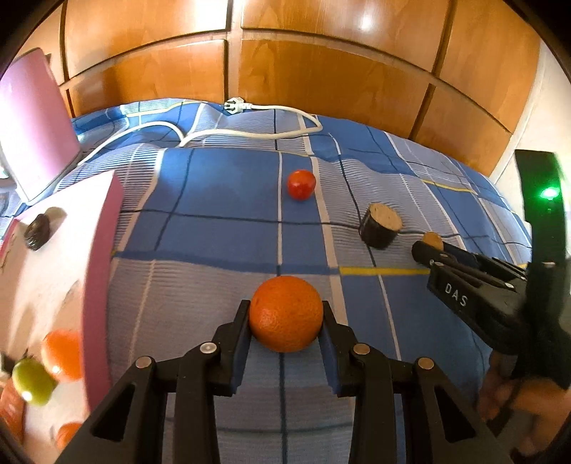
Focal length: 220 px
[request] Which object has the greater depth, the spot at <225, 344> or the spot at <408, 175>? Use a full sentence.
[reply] In terms of distance to the camera, between the spot at <225, 344> and the spot at <408, 175> the larger belongs to the spot at <408, 175>.
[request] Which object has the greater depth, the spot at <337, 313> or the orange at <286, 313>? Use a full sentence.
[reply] In terms of distance to the camera, between the spot at <337, 313> and the orange at <286, 313> the larger belongs to the spot at <337, 313>.
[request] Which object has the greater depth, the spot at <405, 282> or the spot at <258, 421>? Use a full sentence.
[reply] In terms of distance to the camera, between the spot at <405, 282> and the spot at <258, 421> the larger belongs to the spot at <405, 282>.
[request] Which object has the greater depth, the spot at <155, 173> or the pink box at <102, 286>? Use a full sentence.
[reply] In terms of distance to the camera, between the spot at <155, 173> and the pink box at <102, 286> the larger belongs to the spot at <155, 173>.
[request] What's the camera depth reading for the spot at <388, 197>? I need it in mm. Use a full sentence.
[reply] The spot at <388, 197> is at a depth of 223 millimeters.
